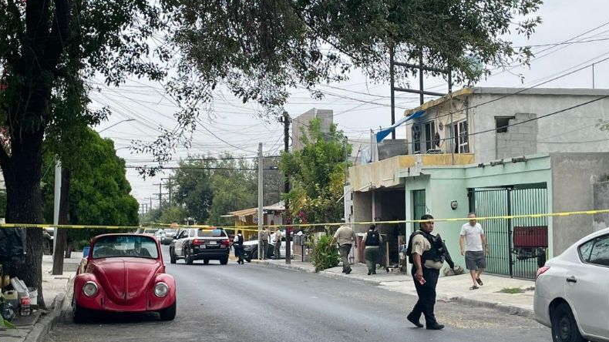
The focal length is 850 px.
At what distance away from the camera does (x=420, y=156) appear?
27.6m

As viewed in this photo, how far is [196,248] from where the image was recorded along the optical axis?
39.6 m

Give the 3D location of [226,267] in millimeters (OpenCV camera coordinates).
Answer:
(-3374, 4175, 36909)

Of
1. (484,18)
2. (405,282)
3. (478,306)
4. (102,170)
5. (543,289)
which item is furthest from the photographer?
(102,170)

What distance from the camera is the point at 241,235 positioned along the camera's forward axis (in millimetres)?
42727

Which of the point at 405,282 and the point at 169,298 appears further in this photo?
the point at 405,282

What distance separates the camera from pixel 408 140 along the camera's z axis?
118ft

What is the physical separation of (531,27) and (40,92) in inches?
333

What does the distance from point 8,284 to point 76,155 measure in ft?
12.1

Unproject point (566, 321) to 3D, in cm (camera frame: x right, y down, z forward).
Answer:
(328, 189, 1061)

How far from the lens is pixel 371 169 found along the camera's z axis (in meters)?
32.5

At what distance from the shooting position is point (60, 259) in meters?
29.2

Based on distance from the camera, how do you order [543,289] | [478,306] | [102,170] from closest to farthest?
[543,289] → [478,306] → [102,170]

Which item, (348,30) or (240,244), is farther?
(240,244)

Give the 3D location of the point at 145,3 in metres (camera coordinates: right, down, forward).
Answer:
(-2.83, -2.98, 15.32)

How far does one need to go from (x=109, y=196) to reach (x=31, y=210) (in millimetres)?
28278

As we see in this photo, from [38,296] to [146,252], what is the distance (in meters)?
2.09

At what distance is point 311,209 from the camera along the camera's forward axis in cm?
4258

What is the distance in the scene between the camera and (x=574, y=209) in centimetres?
2215

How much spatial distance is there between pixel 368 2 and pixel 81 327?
7321 millimetres

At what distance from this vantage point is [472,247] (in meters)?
21.1

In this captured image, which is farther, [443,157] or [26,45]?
[443,157]

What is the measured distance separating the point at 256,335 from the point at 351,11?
16.8 feet
